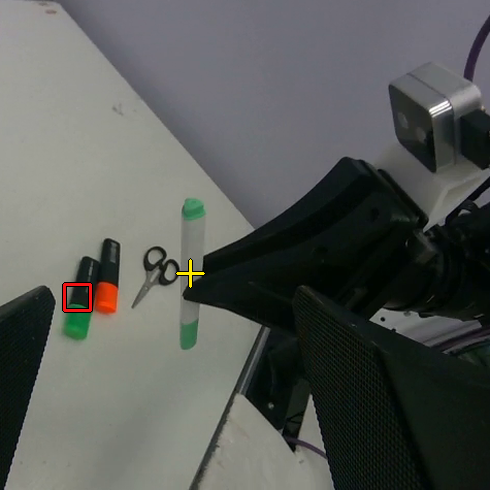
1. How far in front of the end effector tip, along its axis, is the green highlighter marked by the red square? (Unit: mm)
176 mm
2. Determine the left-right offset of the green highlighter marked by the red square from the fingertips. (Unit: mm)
116 mm to the left
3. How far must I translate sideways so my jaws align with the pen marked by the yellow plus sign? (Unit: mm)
9 mm to the right
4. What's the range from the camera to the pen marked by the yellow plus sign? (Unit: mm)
227 mm
